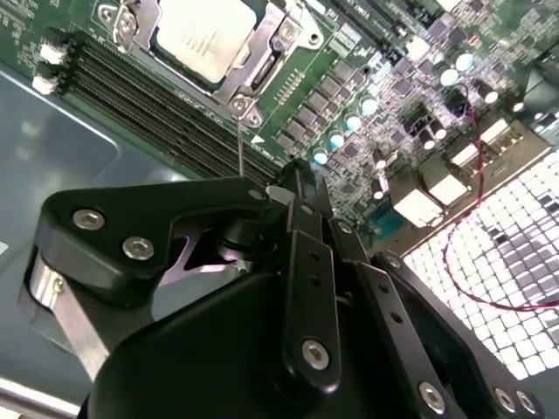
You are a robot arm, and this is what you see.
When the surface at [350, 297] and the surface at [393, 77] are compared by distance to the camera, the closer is the surface at [350, 297].
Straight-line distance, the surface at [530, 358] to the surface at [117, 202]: 6 inches.
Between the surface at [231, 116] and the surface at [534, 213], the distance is 6 inches.
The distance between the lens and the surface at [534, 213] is 6 inches.
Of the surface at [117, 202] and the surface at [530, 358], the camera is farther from the surface at [530, 358].
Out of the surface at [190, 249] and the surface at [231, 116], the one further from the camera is the surface at [231, 116].
